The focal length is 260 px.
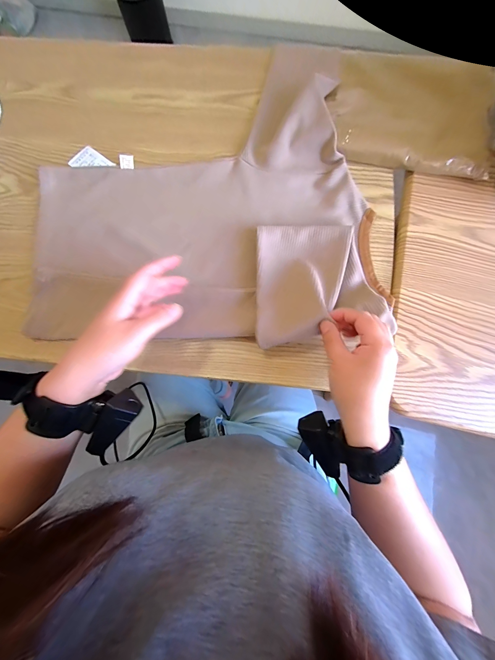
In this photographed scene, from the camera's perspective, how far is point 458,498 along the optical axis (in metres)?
1.000

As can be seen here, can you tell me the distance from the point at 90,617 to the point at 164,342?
26.0 cm

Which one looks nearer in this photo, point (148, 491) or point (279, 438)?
point (148, 491)

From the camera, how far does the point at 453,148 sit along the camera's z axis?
38.0 cm

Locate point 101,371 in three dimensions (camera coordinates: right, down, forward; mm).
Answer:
(-131, 38, 235)

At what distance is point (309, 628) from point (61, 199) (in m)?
0.545

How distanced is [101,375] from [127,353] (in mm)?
30

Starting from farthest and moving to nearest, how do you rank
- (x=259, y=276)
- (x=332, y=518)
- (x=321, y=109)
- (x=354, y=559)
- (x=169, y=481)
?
1. (x=321, y=109)
2. (x=259, y=276)
3. (x=169, y=481)
4. (x=332, y=518)
5. (x=354, y=559)

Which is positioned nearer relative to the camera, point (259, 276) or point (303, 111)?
point (259, 276)

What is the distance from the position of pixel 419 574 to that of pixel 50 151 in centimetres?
75.0

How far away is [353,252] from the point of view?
368 millimetres

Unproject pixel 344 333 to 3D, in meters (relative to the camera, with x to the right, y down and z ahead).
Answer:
(0.116, 0.004, 0.313)

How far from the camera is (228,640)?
0.426ft

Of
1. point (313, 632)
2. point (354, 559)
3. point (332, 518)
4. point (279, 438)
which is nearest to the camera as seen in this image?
point (313, 632)

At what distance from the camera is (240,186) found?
404 millimetres

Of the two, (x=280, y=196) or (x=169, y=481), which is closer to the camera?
(x=169, y=481)

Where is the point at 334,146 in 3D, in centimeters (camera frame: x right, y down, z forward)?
(12.8, -27.0, 38.5)

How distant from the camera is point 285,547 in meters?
0.167

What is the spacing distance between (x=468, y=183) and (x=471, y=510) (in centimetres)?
117.9

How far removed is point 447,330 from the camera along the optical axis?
0.347m

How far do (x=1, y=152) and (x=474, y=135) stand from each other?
2.428 feet

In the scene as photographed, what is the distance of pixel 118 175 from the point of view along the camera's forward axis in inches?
16.22

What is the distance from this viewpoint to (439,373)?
33.2 cm
